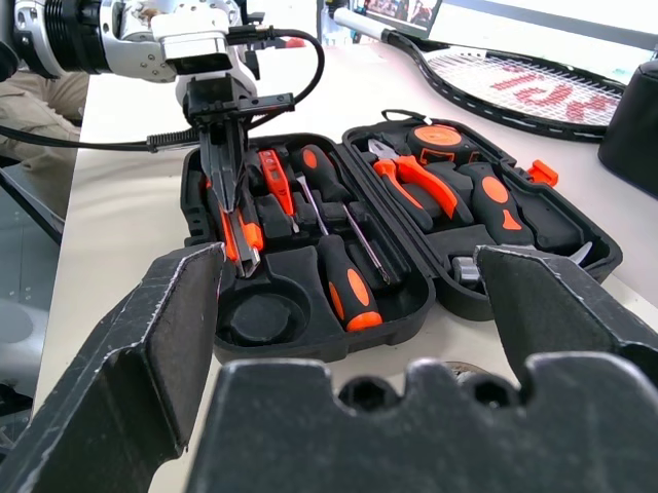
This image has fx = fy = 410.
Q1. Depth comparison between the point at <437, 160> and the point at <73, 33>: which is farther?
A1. The point at <437, 160>

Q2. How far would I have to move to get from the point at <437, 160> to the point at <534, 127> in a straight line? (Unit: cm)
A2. ~19.0 cm

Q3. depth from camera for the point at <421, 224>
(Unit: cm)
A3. ~30.1 cm

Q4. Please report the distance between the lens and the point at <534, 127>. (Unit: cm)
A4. ~49.3 cm

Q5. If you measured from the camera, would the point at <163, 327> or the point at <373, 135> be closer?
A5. The point at <163, 327>

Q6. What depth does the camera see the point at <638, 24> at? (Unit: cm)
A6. ~74.0 cm

